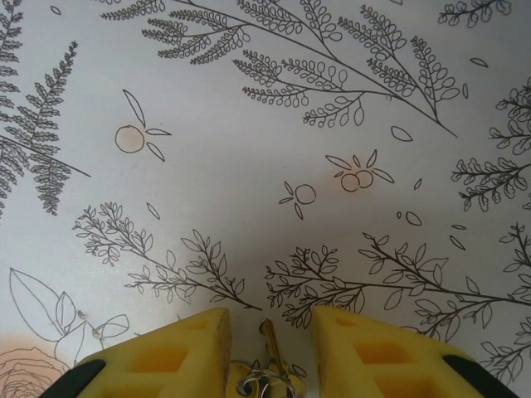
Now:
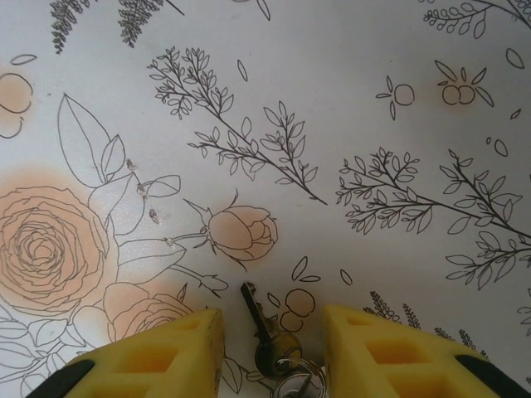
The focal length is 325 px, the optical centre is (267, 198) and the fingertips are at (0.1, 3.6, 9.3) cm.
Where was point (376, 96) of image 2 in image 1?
[279, 202]
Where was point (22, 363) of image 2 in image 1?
out of view
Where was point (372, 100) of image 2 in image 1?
[277, 207]
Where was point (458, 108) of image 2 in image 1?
[360, 192]
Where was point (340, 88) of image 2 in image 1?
[244, 204]
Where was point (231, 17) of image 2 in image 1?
[130, 168]
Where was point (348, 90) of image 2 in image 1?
[252, 204]
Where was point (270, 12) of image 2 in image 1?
[163, 155]
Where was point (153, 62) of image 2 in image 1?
[76, 223]
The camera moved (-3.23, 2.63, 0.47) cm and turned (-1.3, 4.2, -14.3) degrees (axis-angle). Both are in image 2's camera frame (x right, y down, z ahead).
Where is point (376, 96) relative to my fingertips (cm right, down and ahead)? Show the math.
Same point in image 1: (279, 202)
Lens distortion: small
Corrected for the turn = (279, 202) rotated by (1.3, -4.2, 14.3) degrees = (255, 195)
Shift in x = 255 − 376 = -121 px
Pixels from centre = 255 − 267 = -12 px
Depth = (focal length × move right − pixels from centre × move ahead) / shift = (325 × (-3.23) − (-12) × 0.47) / (-121) = (-1049.75 − (-5.64)) / (-121) = -1044.11 / (-121) = 8.6 cm
Right of the camera = (x − centre x) × depth / focal length = (376 − 267) × 8.6 / 325 = 2.9 cm
Down from the camera = (y − centre y) × depth / focal length = (96 − 198) × 8.6 / 325 = -2.7 cm
From the fingertips = (right, down, depth) − fingertips = (2.9, -2.7, 8.6) − (0.1, 3.6, 9.3) = (2.8, -6.3, -0.7) cm
Is that point where the fingertips would close? no
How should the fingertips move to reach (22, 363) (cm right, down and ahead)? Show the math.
Same point in image 1: out of view, so can't triangulate
Estimated depth ≈ 9.4 cm
Right of the camera = (x − centre x) × depth / focal length = (22 − 267) × 9.4 / 325 = -7.1 cm
Down from the camera = (y − centre y) × depth / focal length = (363 − 198) × 9.4 / 325 = 4.8 cm
From the fingertips = (right, down, depth) − fingertips = (-7.1, 4.8, 9.4) − (0.1, 3.6, 9.3) = (-7.2, 1.2, 0.1) cm
Is that point where the fingertips would close? no
